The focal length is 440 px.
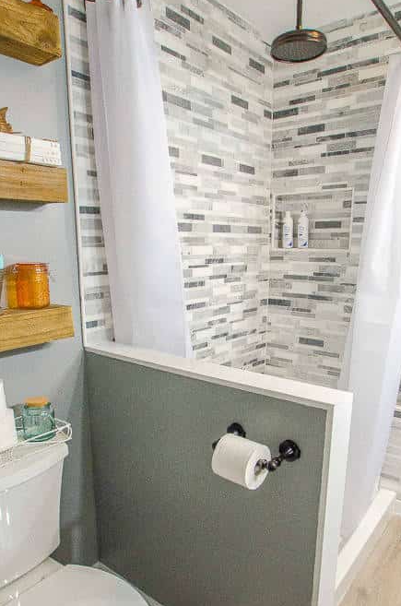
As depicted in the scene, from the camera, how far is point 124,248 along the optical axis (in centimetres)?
155

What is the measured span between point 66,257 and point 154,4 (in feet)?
3.47

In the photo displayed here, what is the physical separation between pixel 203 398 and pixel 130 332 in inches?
18.6

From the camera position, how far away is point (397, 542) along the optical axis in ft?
6.34

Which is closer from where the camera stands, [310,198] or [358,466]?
[358,466]

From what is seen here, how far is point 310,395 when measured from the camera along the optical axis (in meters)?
1.06

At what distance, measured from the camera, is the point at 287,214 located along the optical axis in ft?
7.94

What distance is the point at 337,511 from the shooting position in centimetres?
109

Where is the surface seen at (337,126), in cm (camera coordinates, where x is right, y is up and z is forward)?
(68, 86, 226)

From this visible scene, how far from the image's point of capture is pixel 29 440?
1288 millimetres

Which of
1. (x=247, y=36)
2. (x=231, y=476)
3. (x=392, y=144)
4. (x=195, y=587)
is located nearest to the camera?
(x=231, y=476)

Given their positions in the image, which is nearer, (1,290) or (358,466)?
(1,290)

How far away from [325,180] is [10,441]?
1.91 meters

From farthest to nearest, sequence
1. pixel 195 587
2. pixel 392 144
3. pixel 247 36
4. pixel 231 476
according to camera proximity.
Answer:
pixel 247 36 > pixel 392 144 > pixel 195 587 > pixel 231 476

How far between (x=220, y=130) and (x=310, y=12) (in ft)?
2.18

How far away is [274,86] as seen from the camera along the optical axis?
8.04 feet

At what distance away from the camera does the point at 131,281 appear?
5.13 feet

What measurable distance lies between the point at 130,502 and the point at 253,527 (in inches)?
21.0

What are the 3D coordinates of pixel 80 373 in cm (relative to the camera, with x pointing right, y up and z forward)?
(-44, -26, 158)

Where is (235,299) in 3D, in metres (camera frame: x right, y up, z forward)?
(0.18, 0.01, 2.32)

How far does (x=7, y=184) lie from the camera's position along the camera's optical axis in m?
1.20

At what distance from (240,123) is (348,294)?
1.01 meters

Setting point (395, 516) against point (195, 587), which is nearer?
point (195, 587)
